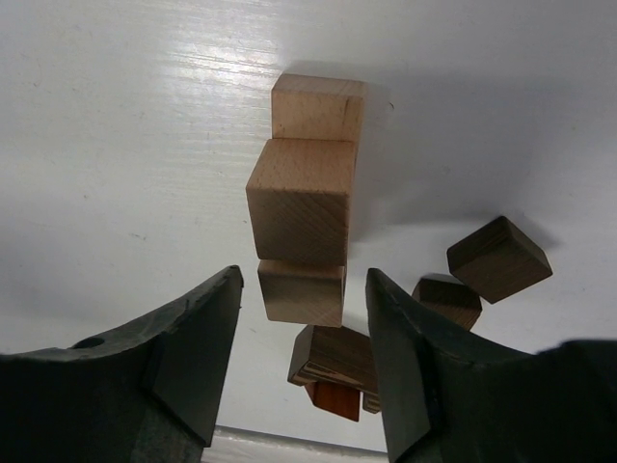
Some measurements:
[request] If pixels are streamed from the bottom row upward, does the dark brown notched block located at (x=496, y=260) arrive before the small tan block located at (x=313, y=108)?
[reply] yes
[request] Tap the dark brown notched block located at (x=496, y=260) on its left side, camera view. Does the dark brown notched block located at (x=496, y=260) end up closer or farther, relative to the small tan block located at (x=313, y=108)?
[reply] farther
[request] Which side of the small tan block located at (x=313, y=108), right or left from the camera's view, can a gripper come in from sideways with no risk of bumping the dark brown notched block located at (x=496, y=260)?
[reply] left
